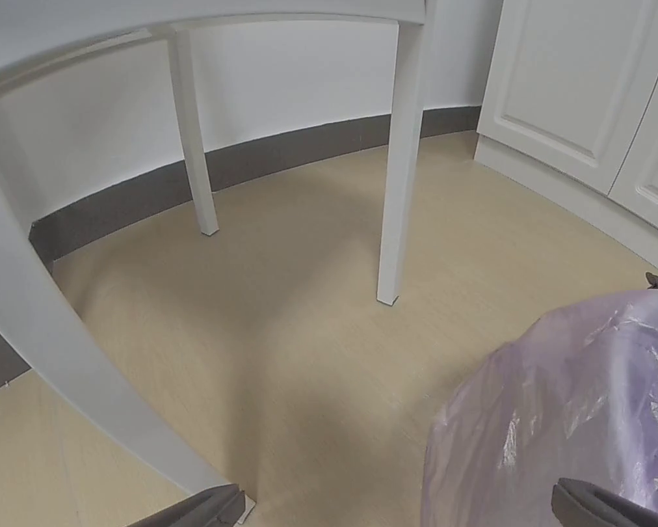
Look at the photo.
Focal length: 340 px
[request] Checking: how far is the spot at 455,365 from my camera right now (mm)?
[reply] It's about 386 mm away.
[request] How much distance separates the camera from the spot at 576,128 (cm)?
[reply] Roughly 61.7 cm.
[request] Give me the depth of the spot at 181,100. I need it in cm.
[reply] The spot at 181,100 sits about 48.7 cm away.
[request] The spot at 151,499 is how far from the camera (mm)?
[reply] 275 mm or so.
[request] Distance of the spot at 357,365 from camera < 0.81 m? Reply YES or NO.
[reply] YES
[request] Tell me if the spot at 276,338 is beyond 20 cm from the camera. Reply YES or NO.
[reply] YES
